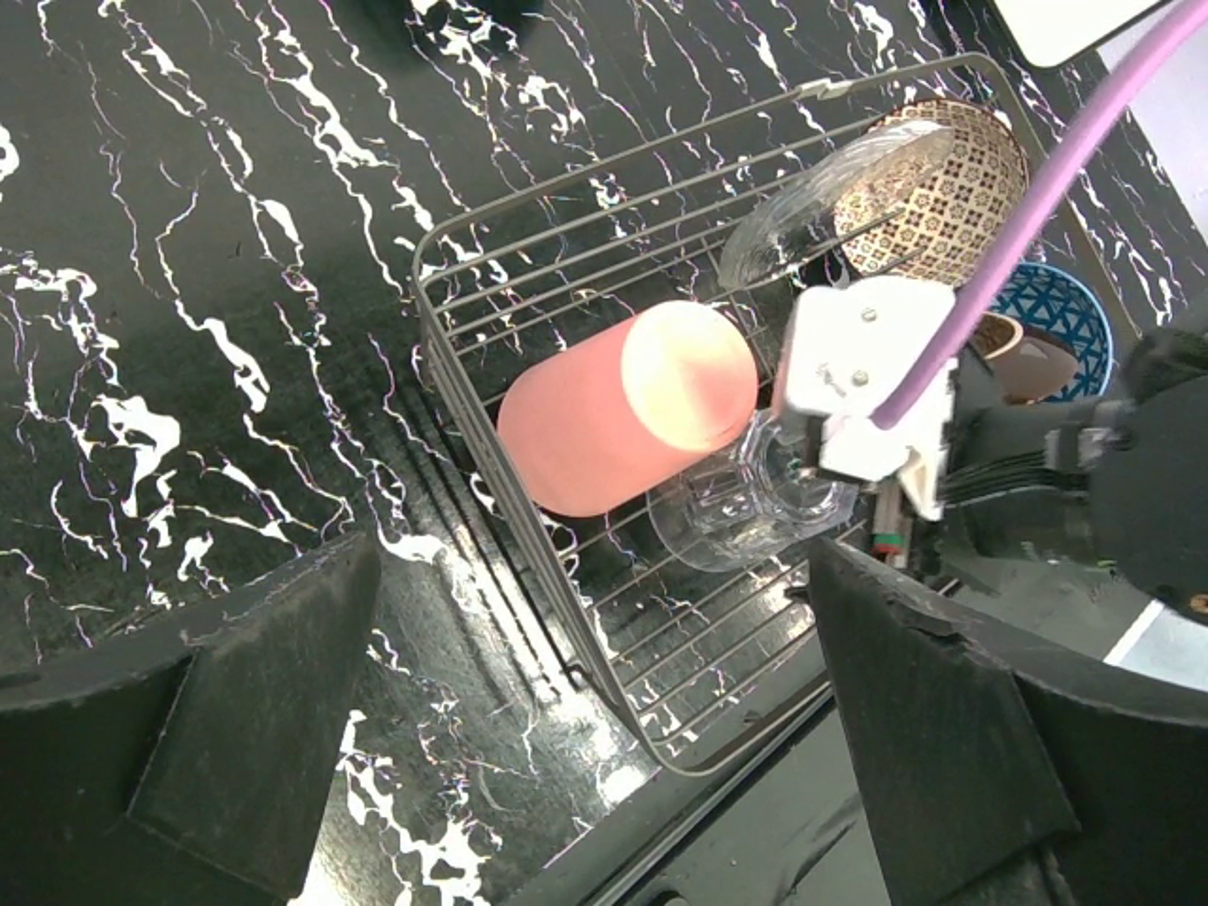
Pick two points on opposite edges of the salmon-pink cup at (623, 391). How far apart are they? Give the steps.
True size ≈ 6.6 cm
Edges: (595, 334), (667, 478)
Apparent size = sqrt((667 - 595)^2 + (478 - 334)^2) = 161 px
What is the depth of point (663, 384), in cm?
27.7
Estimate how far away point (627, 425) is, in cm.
28.0
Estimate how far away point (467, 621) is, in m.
0.385
